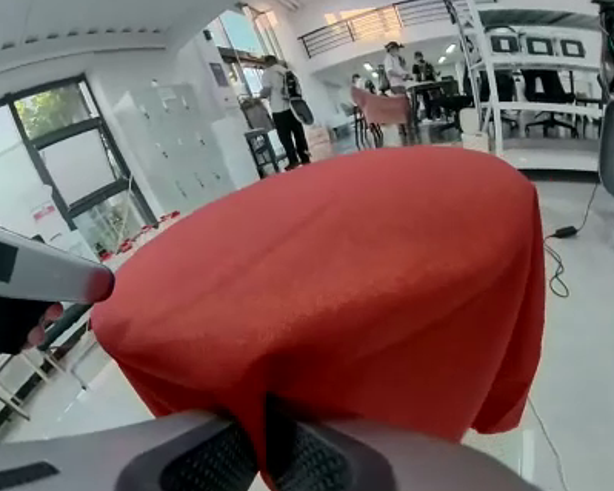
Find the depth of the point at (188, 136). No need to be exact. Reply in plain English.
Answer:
The point at (188, 136) sits about 233 cm away.
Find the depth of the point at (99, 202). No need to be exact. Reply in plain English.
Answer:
The point at (99, 202) sits about 198 cm away.
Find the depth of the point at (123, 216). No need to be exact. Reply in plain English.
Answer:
The point at (123, 216) sits about 228 cm away.
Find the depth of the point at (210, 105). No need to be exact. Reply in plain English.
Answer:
The point at (210, 105) sits about 270 cm away.
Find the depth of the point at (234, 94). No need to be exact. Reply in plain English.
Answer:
The point at (234, 94) sits about 367 cm away.
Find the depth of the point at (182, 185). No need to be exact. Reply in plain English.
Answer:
The point at (182, 185) sits about 223 cm away.
